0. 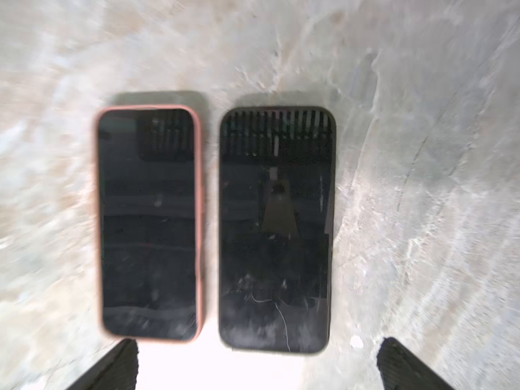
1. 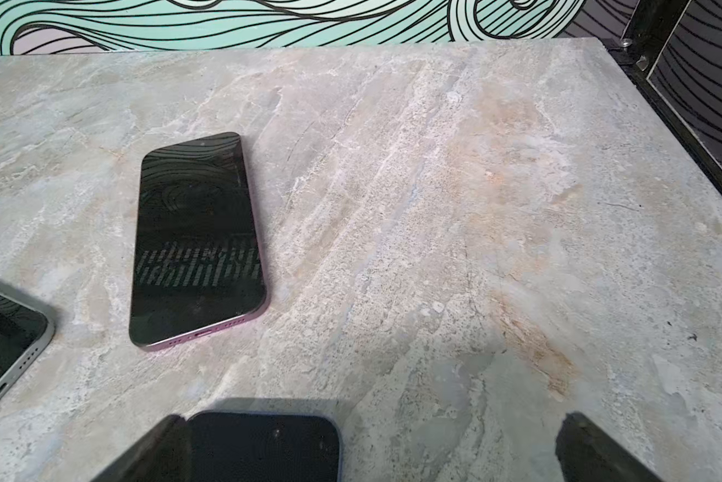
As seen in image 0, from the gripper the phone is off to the left.
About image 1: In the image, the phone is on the left.
